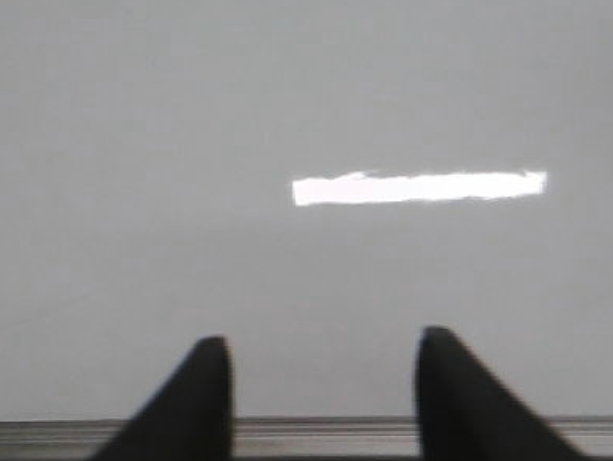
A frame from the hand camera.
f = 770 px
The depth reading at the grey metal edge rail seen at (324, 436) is 36.4 cm.
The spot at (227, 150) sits 35.9 cm from the camera.
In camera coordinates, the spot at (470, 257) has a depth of 35.3 cm.
